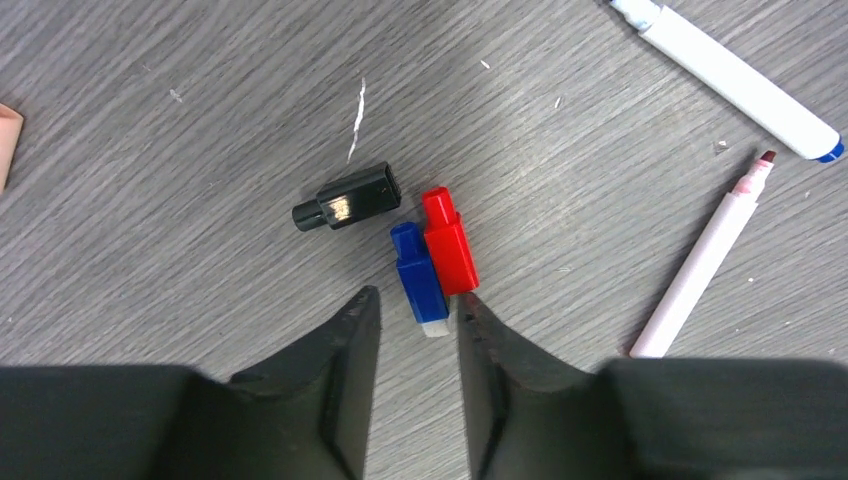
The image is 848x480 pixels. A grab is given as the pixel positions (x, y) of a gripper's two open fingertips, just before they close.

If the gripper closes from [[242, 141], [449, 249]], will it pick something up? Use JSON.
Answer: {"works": false, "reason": "blocked"}

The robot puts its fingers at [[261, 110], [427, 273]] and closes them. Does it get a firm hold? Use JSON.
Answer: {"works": false, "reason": "blocked"}

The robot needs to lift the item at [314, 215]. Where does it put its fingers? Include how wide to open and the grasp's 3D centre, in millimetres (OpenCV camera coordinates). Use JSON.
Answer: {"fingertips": [[291, 277], [420, 103]], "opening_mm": 74, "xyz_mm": [-24, -14, 139]}

